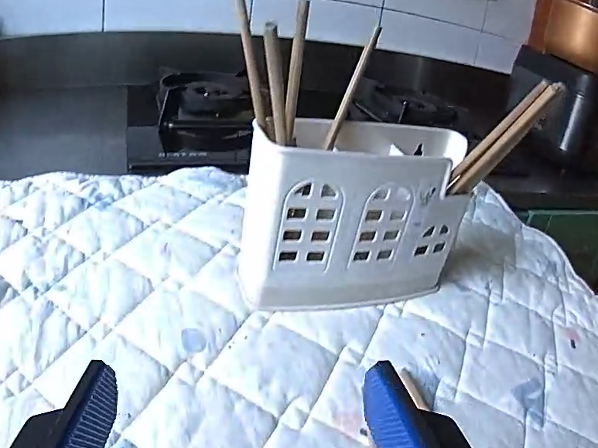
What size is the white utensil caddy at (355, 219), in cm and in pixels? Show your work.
Physical span ~ 15.7 cm
Edges: (350, 307), (361, 122)
Span in the image = sqrt((361 - 350)**2 + (307 - 122)**2) = 185 px
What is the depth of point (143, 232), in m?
0.469
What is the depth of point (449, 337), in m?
0.379
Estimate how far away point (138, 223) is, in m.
0.479
